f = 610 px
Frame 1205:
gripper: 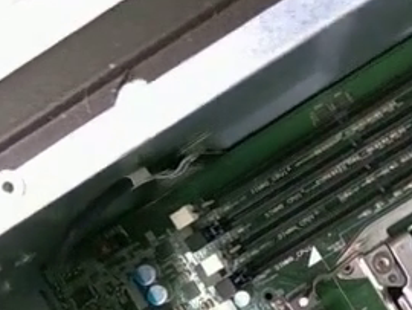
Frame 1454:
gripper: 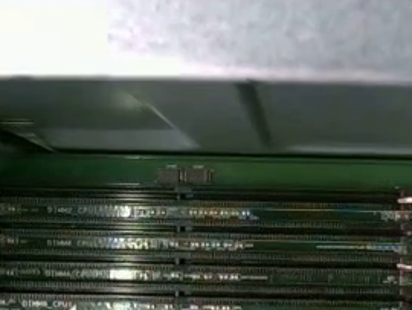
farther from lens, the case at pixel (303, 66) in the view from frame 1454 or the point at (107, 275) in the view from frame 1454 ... point at (107, 275) in the view from frame 1454
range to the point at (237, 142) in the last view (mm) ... 171
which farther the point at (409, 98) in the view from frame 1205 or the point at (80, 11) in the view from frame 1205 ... point at (409, 98) in the view from frame 1205
